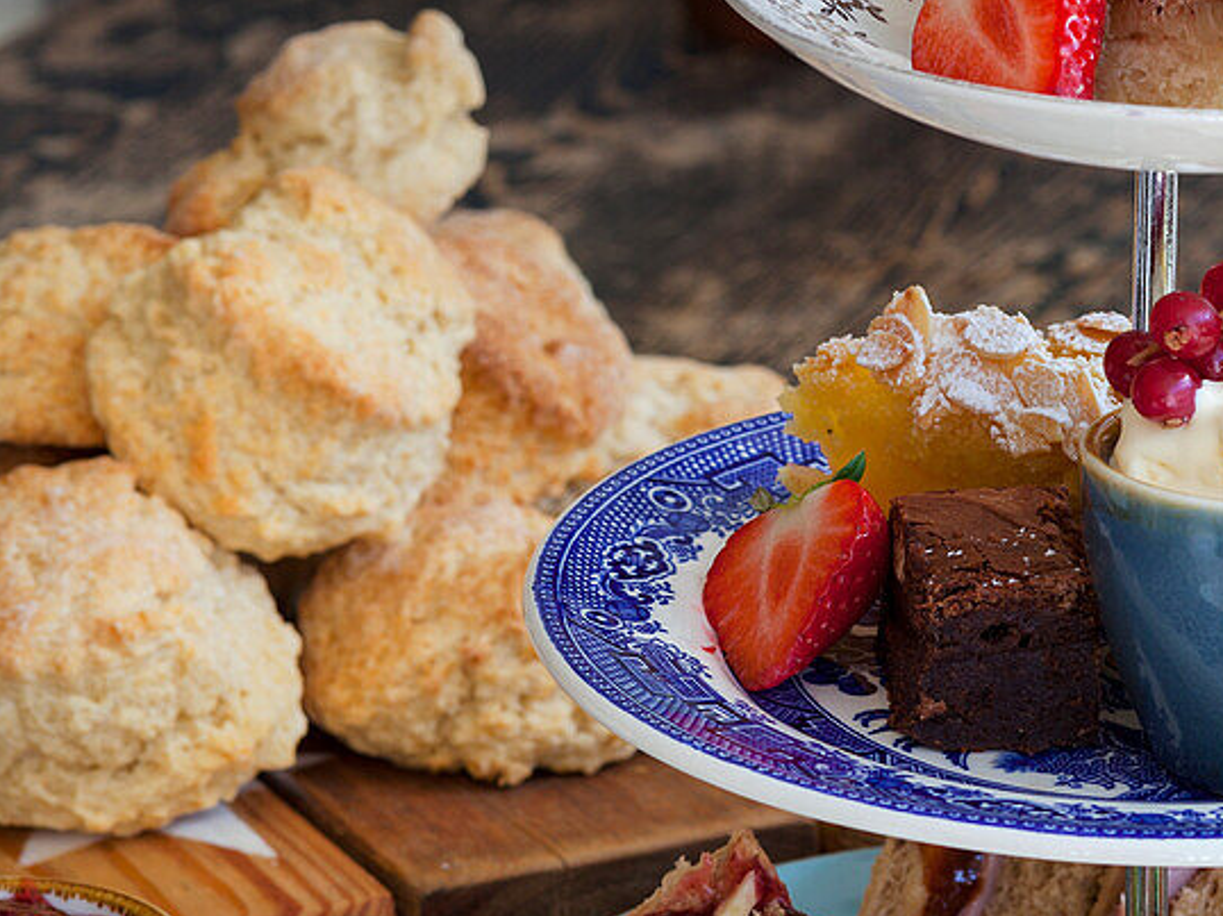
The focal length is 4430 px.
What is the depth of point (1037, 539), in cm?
73.4
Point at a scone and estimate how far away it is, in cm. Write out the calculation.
Pixel: (287, 369)
Endpoints: (162, 494), (423, 228)
Apparent span = sqrt((423 - 162)^2 + (494 - 228)^2) = 373 px
True span: about 7.5 cm
Depth = focal length * true span / apparent span = 4430 * 7.5 / 373 = 89.1 cm
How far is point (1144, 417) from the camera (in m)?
0.71
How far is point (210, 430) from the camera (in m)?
0.89
